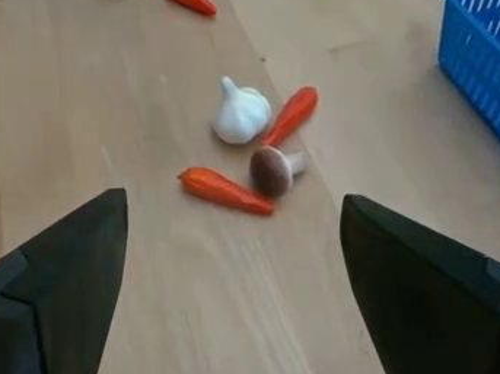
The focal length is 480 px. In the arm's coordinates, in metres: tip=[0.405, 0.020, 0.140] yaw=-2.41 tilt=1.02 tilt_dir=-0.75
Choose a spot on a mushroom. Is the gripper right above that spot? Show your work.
Mushroom: at (273, 168)
Spot straight below the gripper: (256, 351)
Offset right in the image ≈ 0.015 m
Offset up in the image ≈ 0.089 m
Image right, in the arm's axes = (cos(yaw), sin(yaw)) = (cos(-2.41), sin(-2.41)) = (-0.744, -0.668)
Image up, in the arm's axes = (-sin(yaw), cos(yaw)) = (0.668, -0.744)
Move = offset right × image right + offset up × image up = 0.015 × (-0.744, -0.668) + 0.089 × (0.668, -0.744) = (0.048, -0.076) m
Target = tip + move = (0.405, 0.020) + (0.048, -0.076) = (0.453, -0.056) m
Length of the move = √(0.048² + (-0.076)²) = 0.090 m
Lined up (within 0.02 m)? 0.090 ≥ 0.02, so no
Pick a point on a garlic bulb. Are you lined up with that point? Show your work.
Garlic bulb: at (239, 112)
Spot straight below the gripper: (256, 351)
Offset right in the image ≈ 0.000 m
Offset up in the image ≈ 0.124 m
Image right, in the arm's axes = (cos(yaw), sin(yaw)) = (cos(-2.41), sin(-2.41)) = (-0.744, -0.668)
Image up, in the arm's axes = (-sin(yaw), cos(yaw)) = (0.668, -0.744)
Move = offset right × image right + offset up × image up = 0.000 × (-0.744, -0.668) + 0.124 × (0.668, -0.744) = (0.083, -0.092) m
Target = tip + move = (0.405, 0.020) + (0.083, -0.092) = (0.488, -0.072) m
Length of the move = √(0.083² + (-0.092)²) = 0.124 m
Lined up (within 0.02 m)? 0.124 ≥ 0.02, so no
